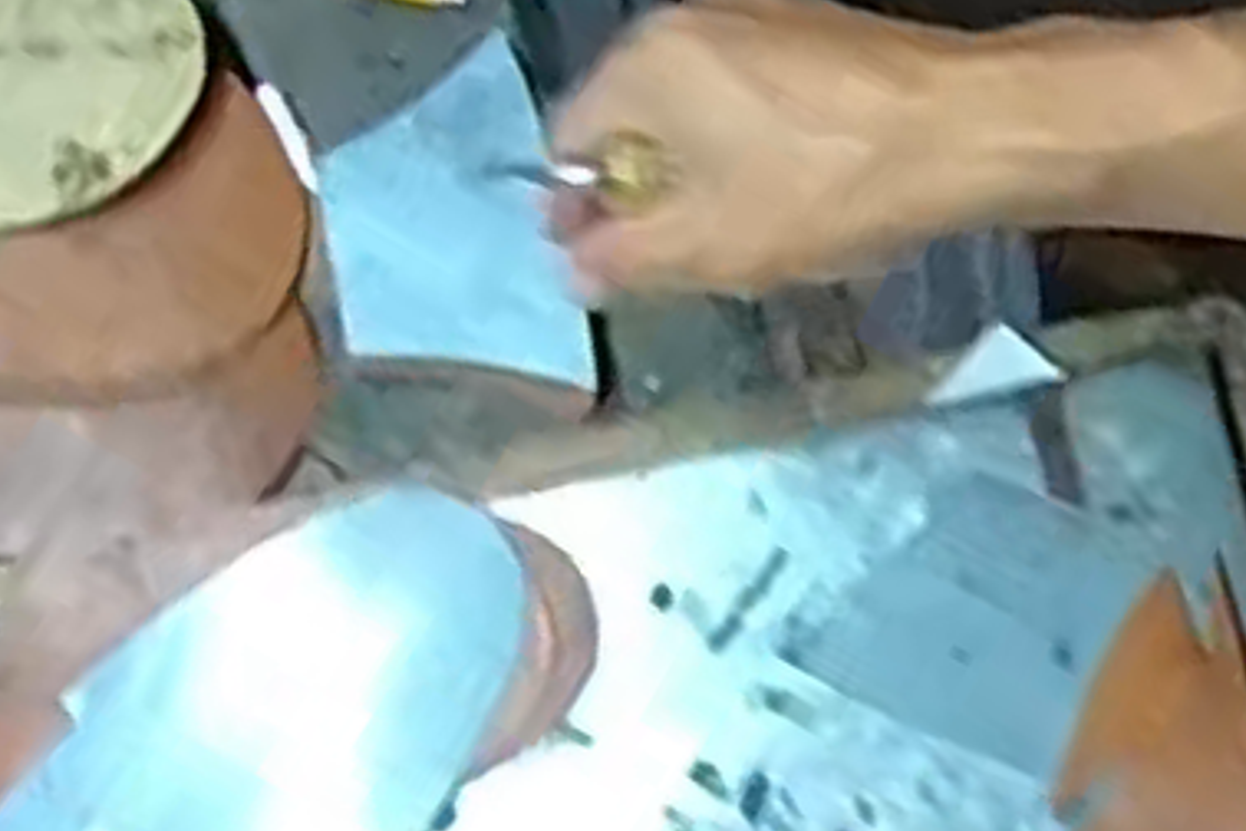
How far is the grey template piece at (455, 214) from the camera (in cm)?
59.5
